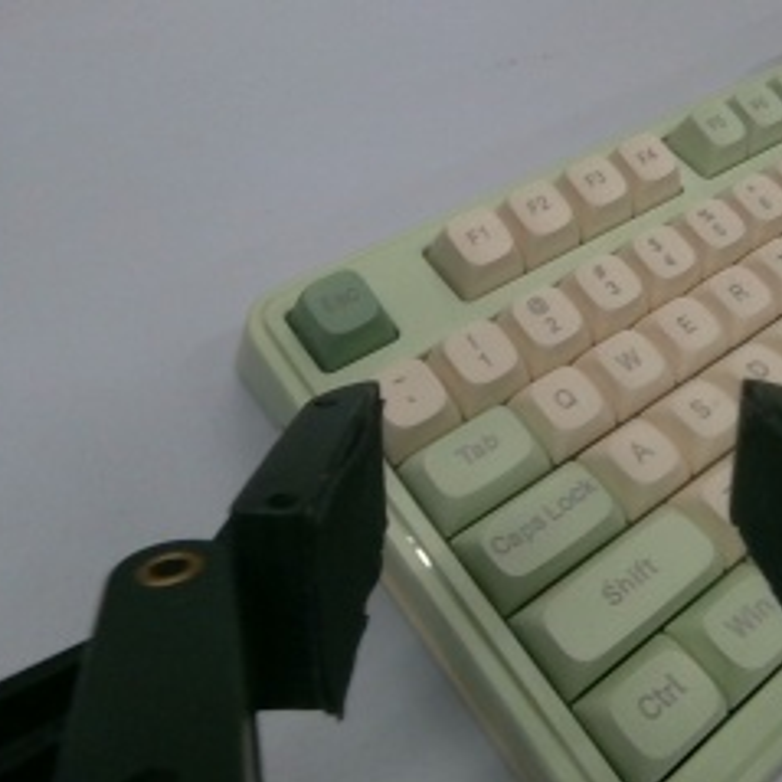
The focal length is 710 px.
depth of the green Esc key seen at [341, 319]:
15cm
